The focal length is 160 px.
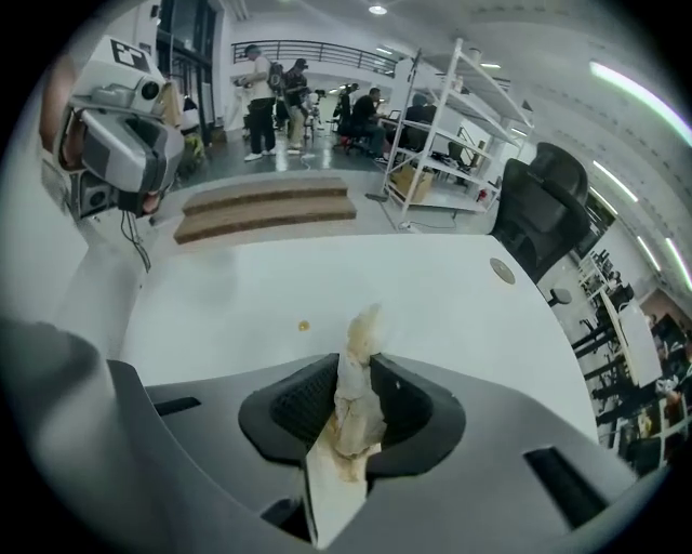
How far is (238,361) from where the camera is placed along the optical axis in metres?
0.10

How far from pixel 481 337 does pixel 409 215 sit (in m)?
1.97

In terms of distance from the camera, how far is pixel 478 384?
0.356 ft

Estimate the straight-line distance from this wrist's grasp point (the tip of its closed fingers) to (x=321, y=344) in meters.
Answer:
0.02

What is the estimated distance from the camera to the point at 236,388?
0.09 meters

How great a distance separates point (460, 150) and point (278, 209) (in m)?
3.06

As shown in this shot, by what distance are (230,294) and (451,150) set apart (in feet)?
11.28

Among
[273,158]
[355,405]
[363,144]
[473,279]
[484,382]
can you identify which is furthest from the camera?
[363,144]

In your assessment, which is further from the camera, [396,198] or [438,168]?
[396,198]

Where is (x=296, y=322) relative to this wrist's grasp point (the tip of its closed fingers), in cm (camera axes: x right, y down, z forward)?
(-3.8, -1.5, 1.9)

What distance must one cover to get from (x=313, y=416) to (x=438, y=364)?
0.346 feet

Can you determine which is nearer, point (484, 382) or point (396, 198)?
point (484, 382)

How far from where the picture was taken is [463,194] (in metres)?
2.53

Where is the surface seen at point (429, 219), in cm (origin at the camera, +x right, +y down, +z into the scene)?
(99.0, -72.7, 192.3)

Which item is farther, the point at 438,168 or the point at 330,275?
the point at 438,168

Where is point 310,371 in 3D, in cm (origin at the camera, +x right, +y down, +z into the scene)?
(-2.2, 5.2, 7.9)

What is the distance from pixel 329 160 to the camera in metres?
2.12

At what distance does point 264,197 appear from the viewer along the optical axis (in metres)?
1.45

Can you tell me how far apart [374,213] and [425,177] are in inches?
27.96

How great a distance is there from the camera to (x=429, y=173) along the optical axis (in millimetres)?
1549

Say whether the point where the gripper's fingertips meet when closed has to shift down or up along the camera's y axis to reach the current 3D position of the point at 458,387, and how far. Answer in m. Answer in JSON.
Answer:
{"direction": "down", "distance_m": 0.043}

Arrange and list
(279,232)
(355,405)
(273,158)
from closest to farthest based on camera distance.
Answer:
(355,405), (279,232), (273,158)

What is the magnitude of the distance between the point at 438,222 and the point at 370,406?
2.28m

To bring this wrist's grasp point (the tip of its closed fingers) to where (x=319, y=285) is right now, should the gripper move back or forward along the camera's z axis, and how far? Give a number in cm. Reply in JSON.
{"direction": "forward", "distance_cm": 4.5}

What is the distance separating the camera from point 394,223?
5.771 ft

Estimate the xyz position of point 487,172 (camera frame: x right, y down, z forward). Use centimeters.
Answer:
(245.6, -188.7, 217.6)

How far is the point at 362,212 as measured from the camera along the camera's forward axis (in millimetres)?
1808
